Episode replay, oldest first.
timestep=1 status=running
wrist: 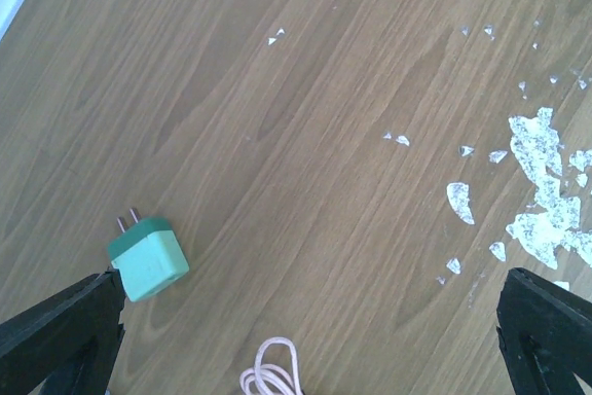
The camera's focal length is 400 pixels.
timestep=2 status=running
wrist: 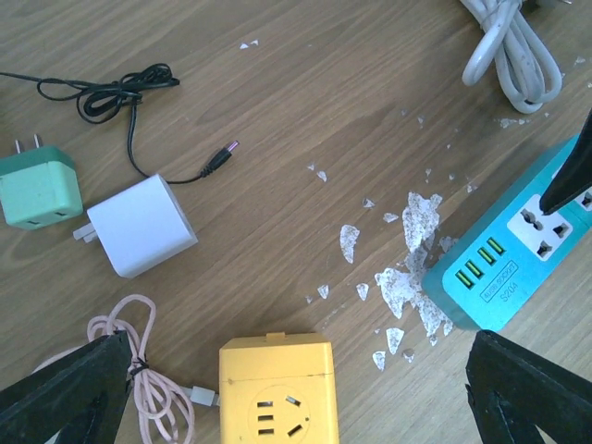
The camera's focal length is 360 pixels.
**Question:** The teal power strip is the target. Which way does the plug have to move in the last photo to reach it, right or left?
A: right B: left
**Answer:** A: right

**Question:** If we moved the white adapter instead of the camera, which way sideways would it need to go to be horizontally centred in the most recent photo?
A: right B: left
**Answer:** A: right

